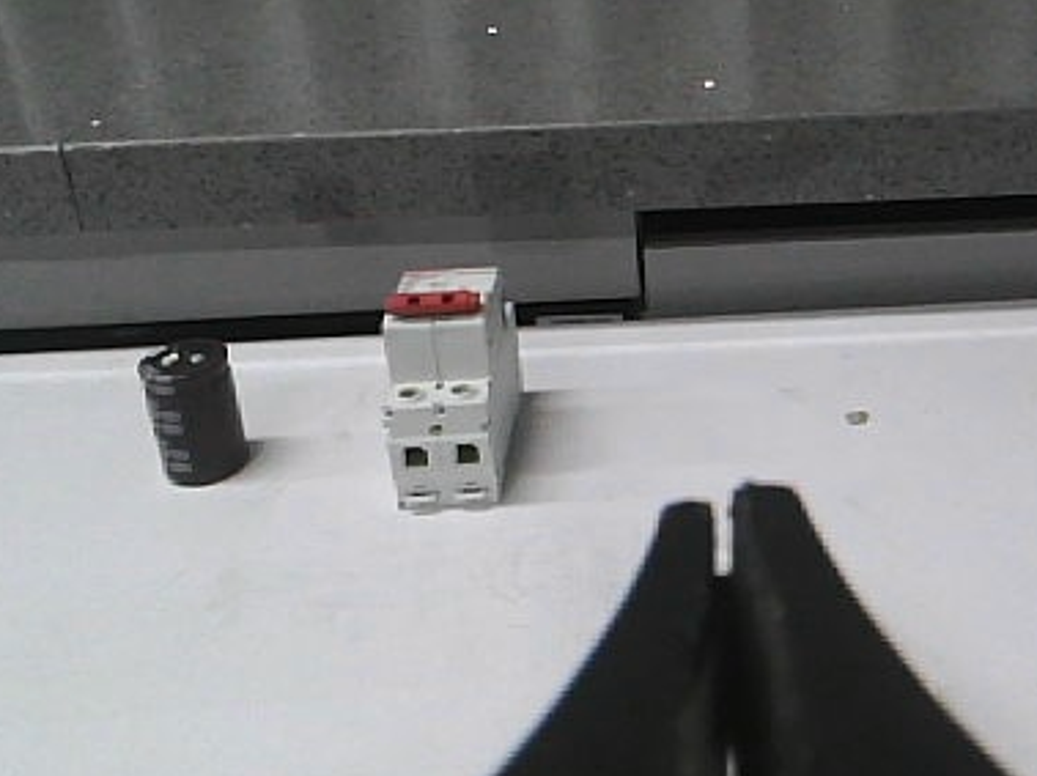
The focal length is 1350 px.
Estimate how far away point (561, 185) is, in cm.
55.4
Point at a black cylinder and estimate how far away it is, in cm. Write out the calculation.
Location: (193, 415)
Edge pixels: (176, 337), (214, 483)
Size in pixels = √((214 − 176)² + (483 − 337)²) = 151 px
Actual size ≈ 5.4 cm
Distance = focal length × actual size / size in pixels = 1350 × 5.4 / 151 = 48.3 cm
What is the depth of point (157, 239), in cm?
57.1
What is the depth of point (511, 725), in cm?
37.6
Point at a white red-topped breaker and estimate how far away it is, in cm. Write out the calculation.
Location: (448, 393)
Edge pixels: (452, 270), (452, 505)
Size in pixels = 505 − 270 = 235 px
Actual size ≈ 8.2 cm
Distance = focal length × actual size / size in pixels = 1350 × 8.2 / 235 = 47.1 cm
